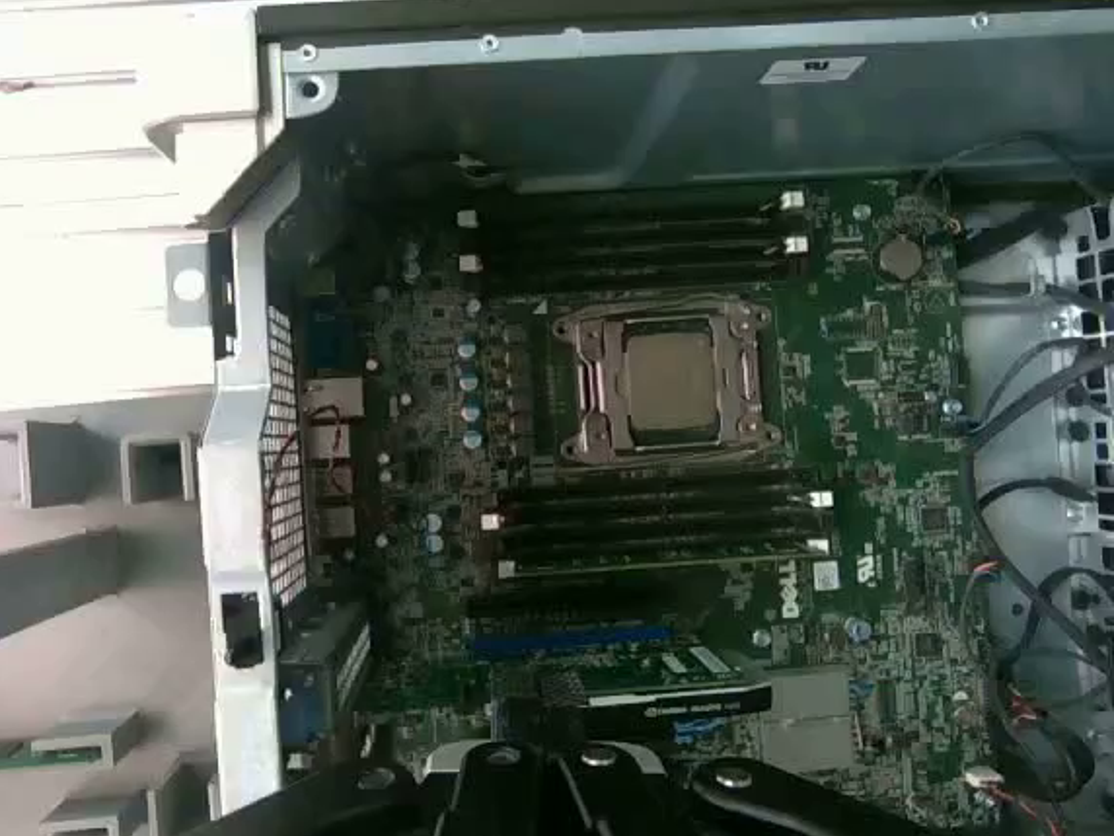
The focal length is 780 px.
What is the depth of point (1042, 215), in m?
0.373
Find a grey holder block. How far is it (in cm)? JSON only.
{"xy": [111, 731], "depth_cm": 34.0}
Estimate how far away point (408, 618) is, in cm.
35.3
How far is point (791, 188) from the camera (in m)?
0.361
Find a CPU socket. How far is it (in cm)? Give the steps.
Position in the image: (670, 365)
Edge pixels: (578, 386), (759, 374)
Size in pixels = √((759 - 578)² + (386 - 374)²) = 181 px
Physical size ≈ 8.4 cm
Distance from the camera = focal length × physical size / size in pixels = 780 × 8.4 / 181 = 36.2 cm
